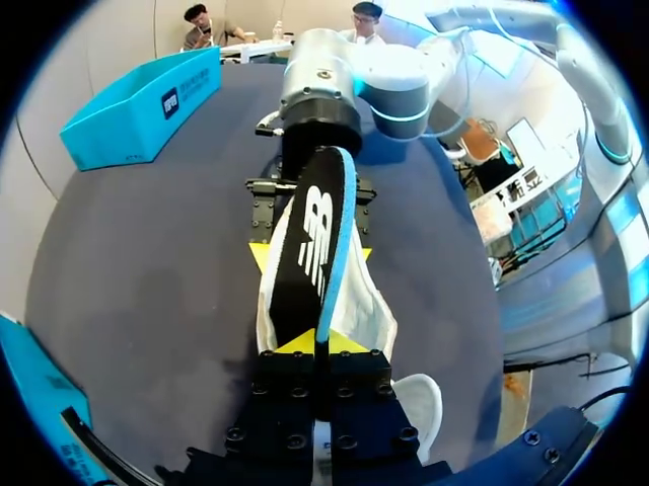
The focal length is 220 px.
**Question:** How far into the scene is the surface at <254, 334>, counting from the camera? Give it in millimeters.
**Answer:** 202 millimetres

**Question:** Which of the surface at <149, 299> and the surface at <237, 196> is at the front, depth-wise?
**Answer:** the surface at <149, 299>

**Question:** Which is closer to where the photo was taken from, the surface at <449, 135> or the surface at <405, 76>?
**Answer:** the surface at <405, 76>

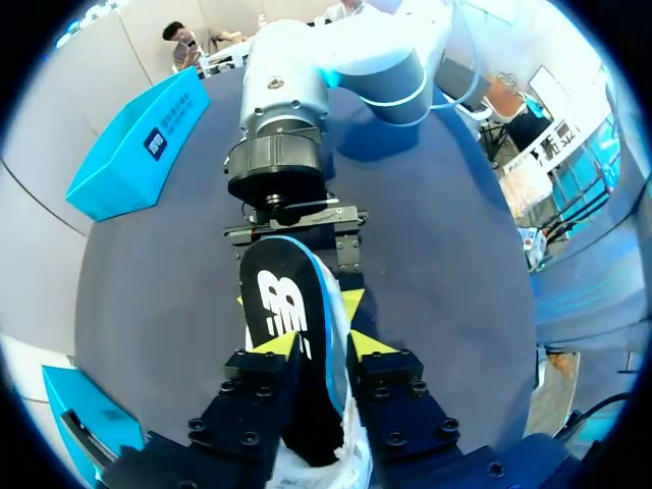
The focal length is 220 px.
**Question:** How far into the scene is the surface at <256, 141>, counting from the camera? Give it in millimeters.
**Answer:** 117 millimetres

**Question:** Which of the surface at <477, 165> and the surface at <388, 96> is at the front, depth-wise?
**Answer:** the surface at <388, 96>

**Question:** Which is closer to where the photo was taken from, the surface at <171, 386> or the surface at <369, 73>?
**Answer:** the surface at <369, 73>

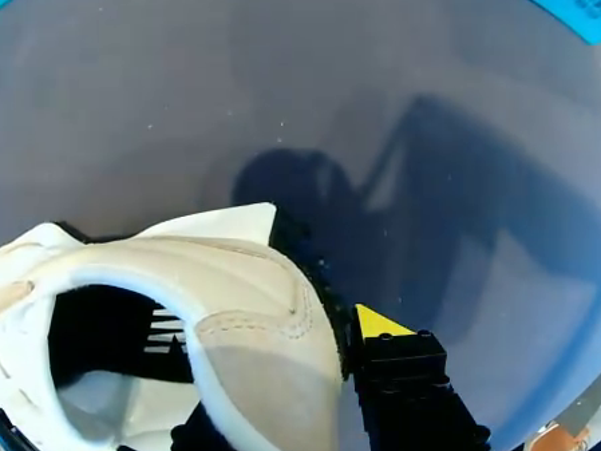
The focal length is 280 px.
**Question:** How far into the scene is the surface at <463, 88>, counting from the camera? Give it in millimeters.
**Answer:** 170 millimetres

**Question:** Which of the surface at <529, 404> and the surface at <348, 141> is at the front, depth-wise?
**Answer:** the surface at <348, 141>

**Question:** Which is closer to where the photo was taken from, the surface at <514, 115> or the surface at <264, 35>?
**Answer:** the surface at <264, 35>

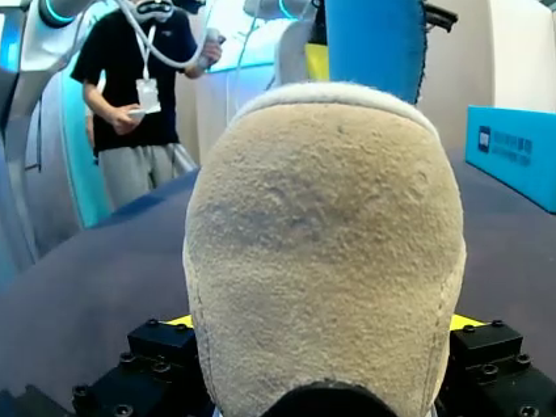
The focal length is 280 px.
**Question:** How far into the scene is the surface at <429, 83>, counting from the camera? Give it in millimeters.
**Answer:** 1475 millimetres

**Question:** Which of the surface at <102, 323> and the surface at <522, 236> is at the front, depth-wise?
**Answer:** the surface at <102, 323>

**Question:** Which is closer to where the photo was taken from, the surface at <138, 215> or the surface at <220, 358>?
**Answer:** the surface at <220, 358>

